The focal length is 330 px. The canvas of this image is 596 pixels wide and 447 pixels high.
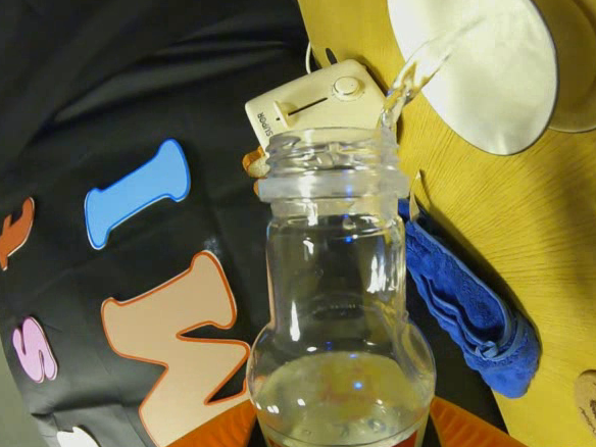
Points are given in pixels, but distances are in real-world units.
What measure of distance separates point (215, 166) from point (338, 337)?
1.646 ft

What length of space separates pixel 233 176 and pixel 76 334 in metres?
0.48

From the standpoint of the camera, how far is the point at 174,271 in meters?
0.51

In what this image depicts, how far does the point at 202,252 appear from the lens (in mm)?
506

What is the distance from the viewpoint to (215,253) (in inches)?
19.84

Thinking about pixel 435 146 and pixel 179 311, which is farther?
pixel 179 311

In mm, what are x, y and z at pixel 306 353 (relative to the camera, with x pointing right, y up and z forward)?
(2, -41, 85)

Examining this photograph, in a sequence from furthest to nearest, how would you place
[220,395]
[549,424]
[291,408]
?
[220,395]
[549,424]
[291,408]

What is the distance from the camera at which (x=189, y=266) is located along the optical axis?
0.51m

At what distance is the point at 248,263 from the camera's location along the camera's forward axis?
1.621ft

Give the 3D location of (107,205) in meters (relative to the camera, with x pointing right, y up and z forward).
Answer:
(-0.374, 0.050, 0.562)

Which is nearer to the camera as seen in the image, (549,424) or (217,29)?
(549,424)

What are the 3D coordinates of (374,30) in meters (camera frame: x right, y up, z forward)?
(0.067, 0.230, 0.276)

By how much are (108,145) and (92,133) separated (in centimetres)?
6.1

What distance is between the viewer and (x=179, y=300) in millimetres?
494

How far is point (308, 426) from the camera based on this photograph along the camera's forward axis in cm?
7.7

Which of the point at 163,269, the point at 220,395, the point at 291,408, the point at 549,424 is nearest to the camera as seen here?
the point at 291,408

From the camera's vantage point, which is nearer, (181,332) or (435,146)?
(435,146)

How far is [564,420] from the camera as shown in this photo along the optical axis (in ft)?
0.60

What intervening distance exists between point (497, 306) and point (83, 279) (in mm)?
684

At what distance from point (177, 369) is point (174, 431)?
0.14 meters

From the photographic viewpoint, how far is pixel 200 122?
53.6cm

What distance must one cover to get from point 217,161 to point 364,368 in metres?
0.51
